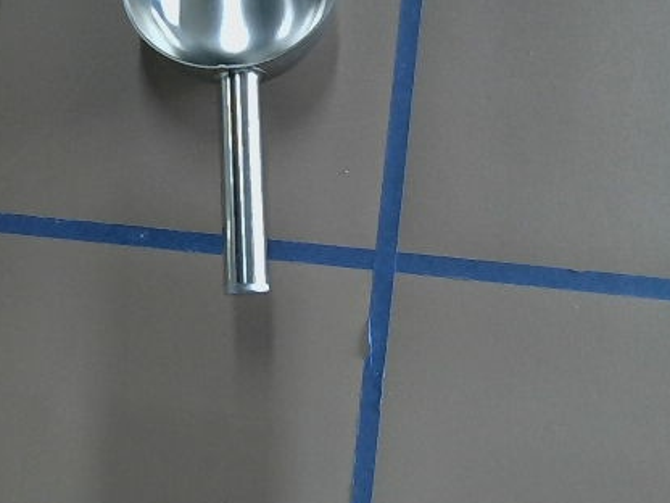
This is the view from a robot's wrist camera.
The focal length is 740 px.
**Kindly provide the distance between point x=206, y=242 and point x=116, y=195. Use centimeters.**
Approximately 5.0 cm.

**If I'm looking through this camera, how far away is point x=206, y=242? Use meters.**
0.360 m or so.

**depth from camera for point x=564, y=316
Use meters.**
The depth is 0.357 m.

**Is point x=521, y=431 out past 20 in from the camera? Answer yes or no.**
No

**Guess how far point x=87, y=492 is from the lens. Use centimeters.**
Somewhere near 36.1 cm.

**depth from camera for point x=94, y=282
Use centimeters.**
I'd estimate 36.1 cm.

